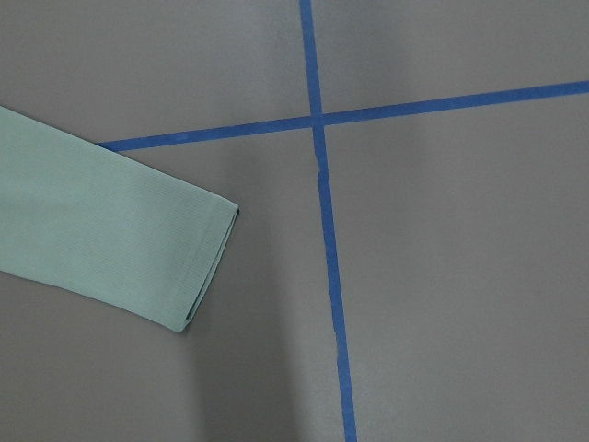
So how far away from us is the surface at (201, 364) in this picture (centimetres)? Answer in JSON.
Answer:
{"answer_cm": 37.4}
What is the distance between the camera and the surface at (452, 206) (centimetres)? Answer in JSON.
Answer:
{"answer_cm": 35.9}
Give the 3D distance separating the surface at (452, 206) and the surface at (6, 250). Use centimetres. Answer in JSON.
Answer:
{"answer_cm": 40.0}
Estimate the distance from the camera to the surface at (288, 311). Use centimetres. Answer in JSON.
Answer:
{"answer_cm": 36.8}
depth from camera for the surface at (192, 259)
Use centimetres. Answer in JSON.
Answer:
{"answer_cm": 37.5}
How far is the surface at (434, 421) from where the picture was taken (centimetres)? Answer in JSON.
Answer:
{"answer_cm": 35.7}
How far off is the surface at (17, 282) from whoever took this picture (centimetres)? Answer in JSON.
Answer:
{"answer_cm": 38.9}
Report the depth value at the surface at (6, 250). Use centimetres. Answer in JSON.
Answer:
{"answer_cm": 38.9}
